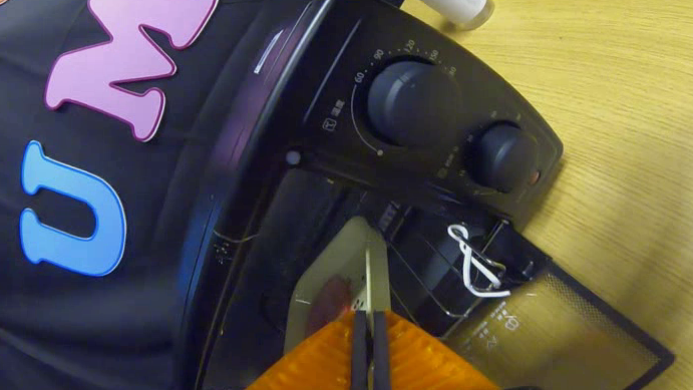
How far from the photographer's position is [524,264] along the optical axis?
0.16 meters

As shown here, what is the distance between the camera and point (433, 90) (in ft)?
0.37

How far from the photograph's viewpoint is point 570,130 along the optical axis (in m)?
0.19

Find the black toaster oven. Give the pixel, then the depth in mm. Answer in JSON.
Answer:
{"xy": [320, 139], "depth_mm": 121}

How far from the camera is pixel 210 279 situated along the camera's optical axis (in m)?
0.14

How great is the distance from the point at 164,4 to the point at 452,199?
2.312 ft

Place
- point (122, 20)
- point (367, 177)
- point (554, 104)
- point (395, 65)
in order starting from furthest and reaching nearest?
1. point (122, 20)
2. point (554, 104)
3. point (367, 177)
4. point (395, 65)

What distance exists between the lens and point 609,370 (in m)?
0.11

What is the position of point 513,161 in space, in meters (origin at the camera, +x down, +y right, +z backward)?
(-0.017, 0.077, -0.138)

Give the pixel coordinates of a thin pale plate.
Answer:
(336, 281)

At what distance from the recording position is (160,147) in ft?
1.99

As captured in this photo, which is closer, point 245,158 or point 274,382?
point 274,382

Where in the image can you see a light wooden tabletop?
(681,110)

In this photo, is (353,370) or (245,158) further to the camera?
(245,158)

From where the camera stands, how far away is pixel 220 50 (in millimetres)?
571

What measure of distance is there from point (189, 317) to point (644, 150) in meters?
0.28

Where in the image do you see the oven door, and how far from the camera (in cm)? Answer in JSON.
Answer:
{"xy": [560, 340], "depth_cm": 14.5}

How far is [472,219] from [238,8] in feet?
2.15

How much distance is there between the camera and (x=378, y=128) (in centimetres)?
12.1

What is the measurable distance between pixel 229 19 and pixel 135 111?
0.29 meters

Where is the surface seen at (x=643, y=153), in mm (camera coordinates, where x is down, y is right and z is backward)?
(-26, 173, -132)
